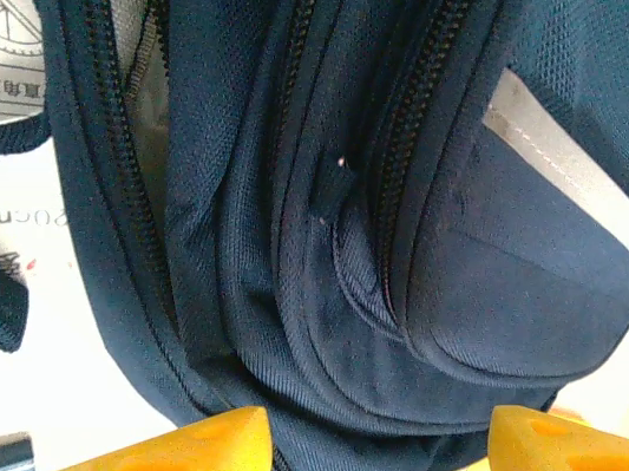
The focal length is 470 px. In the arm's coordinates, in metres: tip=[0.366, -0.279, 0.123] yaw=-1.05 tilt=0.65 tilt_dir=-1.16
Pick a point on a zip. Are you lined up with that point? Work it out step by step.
Zip: pixel (407, 115)
Where the gripper would land if lowered vertically: (302, 347)
Gap right in the picture ≈ 0.027 m
Gap up in the picture ≈ 0.054 m
Picture right, in the arm's axes = (cos(yaw), sin(yaw)) = (cos(-1.05), sin(-1.05)) = (0.498, -0.867)
Picture up, in the arm's axes = (-sin(yaw), cos(yaw)) = (0.867, 0.498)
Move = gap right * picture right + gap up * picture up = 0.027 * (0.498, -0.867) + 0.054 * (0.867, 0.498) = (0.060, 0.003) m
Target = tip + move = (0.366, -0.279) + (0.060, 0.003) = (0.426, -0.276) m
Length of the move = sqrt(0.060^2 + 0.003^2) = 0.060 m
Lined up (within 0.02 m)? 0.060 >= 0.02, so no
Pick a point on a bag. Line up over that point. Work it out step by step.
Bag: pixel (375, 207)
Where the gripper would land if lowered vertically: (302, 347)
Gap right in the picture ≈ 0.022 m
Gap up in the picture ≈ 0.032 m
Picture right, in the arm's axes = (cos(yaw), sin(yaw)) = (cos(-1.05), sin(-1.05)) = (0.498, -0.867)
Picture up, in the arm's axes = (-sin(yaw), cos(yaw)) = (0.867, 0.498)
Move = gap right * picture right + gap up * picture up = 0.022 * (0.498, -0.867) + 0.032 * (0.867, 0.498) = (0.039, -0.003) m
Target = tip + move = (0.366, -0.279) + (0.039, -0.003) = (0.405, -0.282) m
Length of the move = sqrt(0.039^2 + (-0.003)^2) = 0.039 m
Lined up before the move (within 0.02 m)? 0.039 >= 0.02, so no
